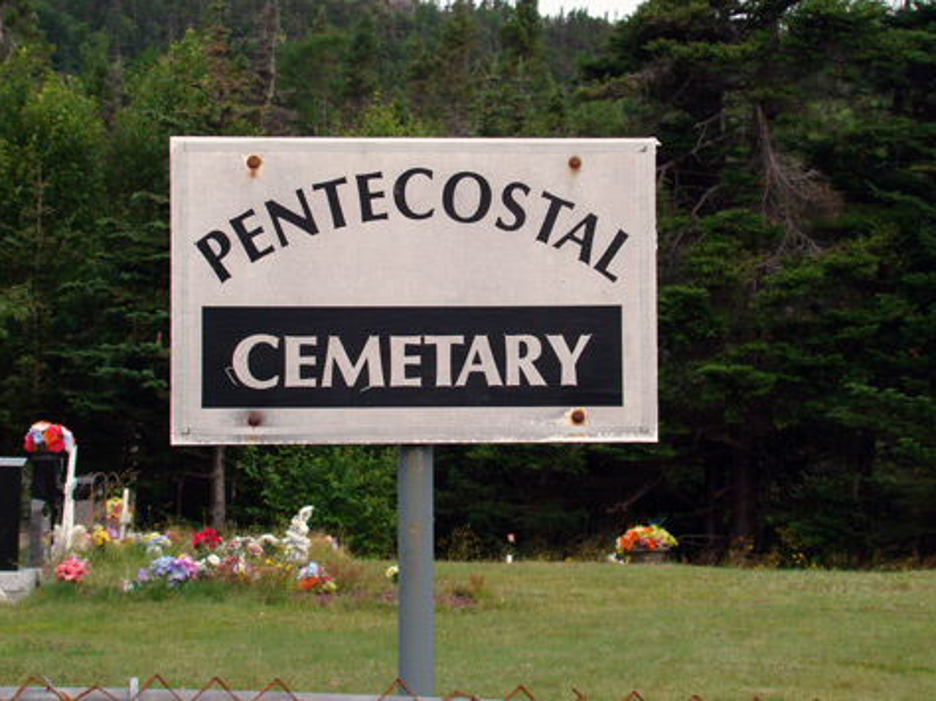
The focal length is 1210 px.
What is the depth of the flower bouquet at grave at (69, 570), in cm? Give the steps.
Edge pixels: (54, 569), (88, 569)
Actual span ≈ 35.9 cm
Apparent span = 88 - 54 = 34 px
Distance from the camera = focal length * actual span / apparent span = 1210 * 35.9 / 34 = 1277.6 cm
